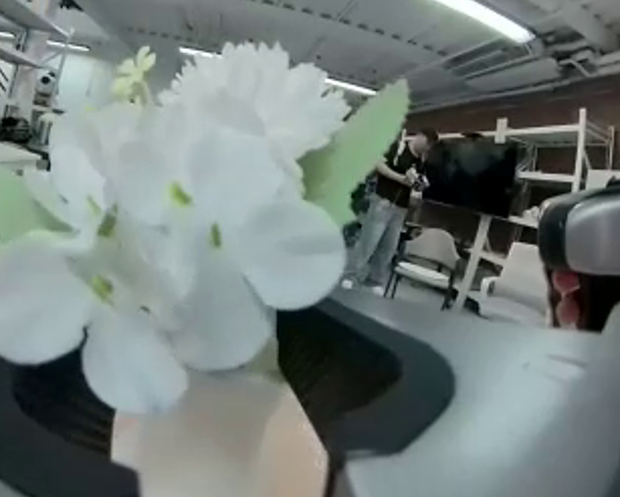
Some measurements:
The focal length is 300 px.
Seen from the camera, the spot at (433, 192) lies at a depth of 4.024 m.
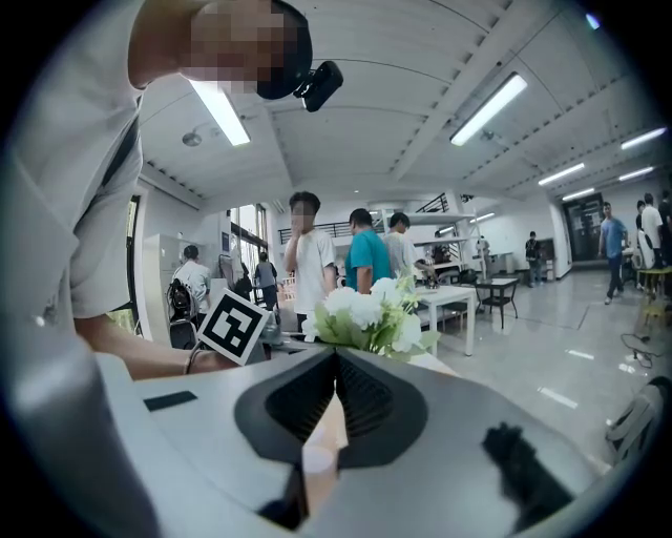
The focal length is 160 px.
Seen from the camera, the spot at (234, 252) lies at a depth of 3.043 m.
